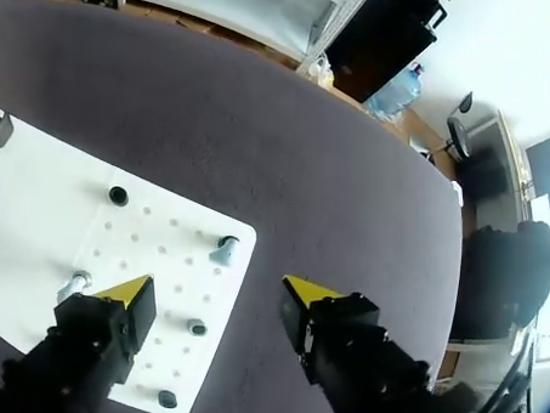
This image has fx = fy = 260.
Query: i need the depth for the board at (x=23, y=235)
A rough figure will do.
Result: The board at (x=23, y=235) sits about 11 cm away.
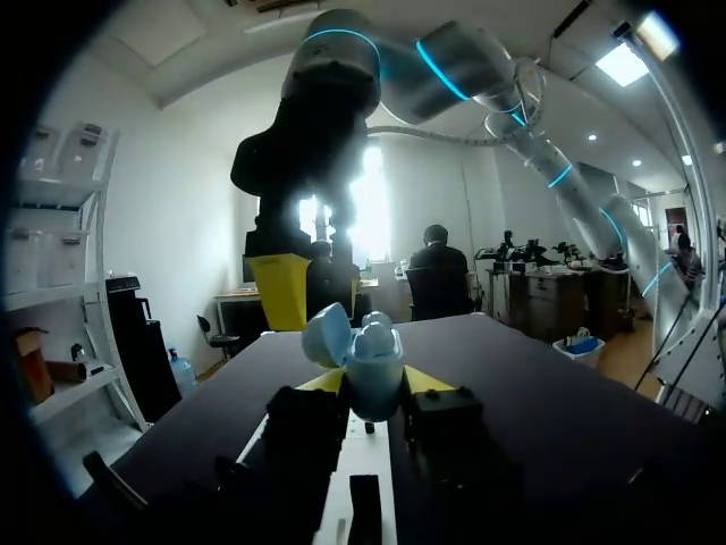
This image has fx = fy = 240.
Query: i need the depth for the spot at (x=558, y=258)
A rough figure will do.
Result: The spot at (x=558, y=258) sits about 236 cm away.
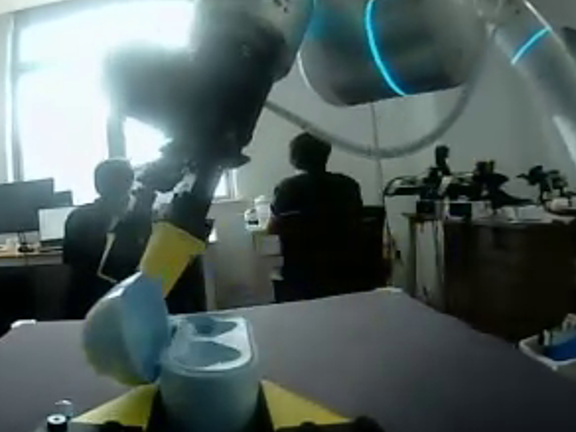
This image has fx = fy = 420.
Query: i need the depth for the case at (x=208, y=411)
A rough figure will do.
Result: The case at (x=208, y=411) sits about 9 cm away.
